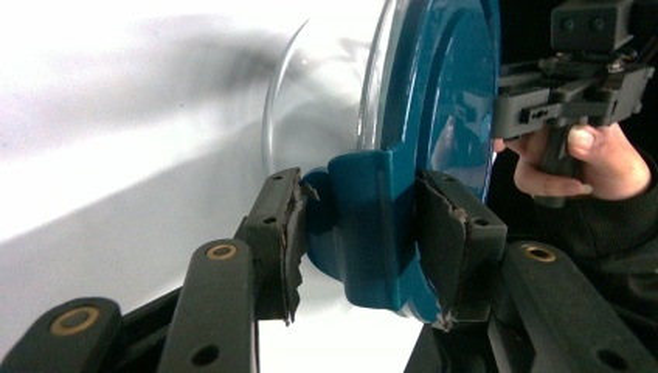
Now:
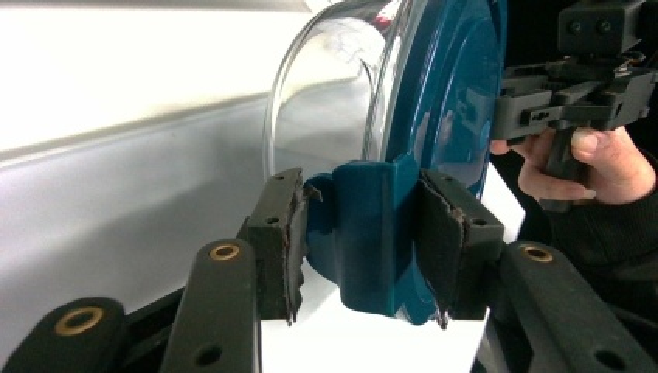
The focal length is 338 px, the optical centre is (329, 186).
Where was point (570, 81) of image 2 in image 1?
moved
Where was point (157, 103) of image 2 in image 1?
out of view
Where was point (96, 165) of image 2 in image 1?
out of view
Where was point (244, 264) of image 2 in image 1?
on the gripper
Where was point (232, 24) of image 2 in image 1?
out of view
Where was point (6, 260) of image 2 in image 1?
out of view
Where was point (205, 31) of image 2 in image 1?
out of view
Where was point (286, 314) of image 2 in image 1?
on the gripper
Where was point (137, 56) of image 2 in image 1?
out of view
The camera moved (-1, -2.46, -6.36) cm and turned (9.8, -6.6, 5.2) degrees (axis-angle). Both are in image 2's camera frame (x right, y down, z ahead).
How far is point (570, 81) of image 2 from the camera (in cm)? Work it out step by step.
In image 1: it moved, so can't triangulate
Estimated depth ≈ 22.7 cm
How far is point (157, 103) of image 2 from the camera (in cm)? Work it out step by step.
In image 1: out of view, so can't triangulate
Estimated depth ≈ 19.6 cm
